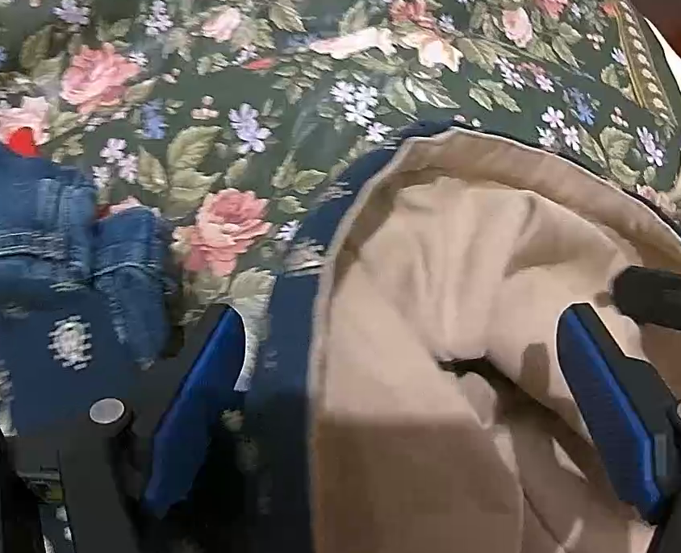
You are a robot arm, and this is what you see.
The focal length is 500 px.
Input: Give me the range from the camera to the surface at (18, 15). Answer in m. Roughly is fine.
Output: Approximately 0.27 m.
Input: I'd like to know how much farther the surface at (316, 17) is than the surface at (610, 384) from where the camera is. Answer in m. Roughly is fine.
Output: Approximately 0.25 m.
Input: Which one is more in the foreground, the surface at (402, 61) or the surface at (635, 436)?
Output: The surface at (635, 436).
Input: Which one is deeper in the image, the surface at (54, 467) or the surface at (221, 81)?
Output: The surface at (221, 81).
Input: Straight-line distance, the surface at (18, 15) to the surface at (402, 61) in m? Roughly is fine.
Output: Approximately 0.29 m.
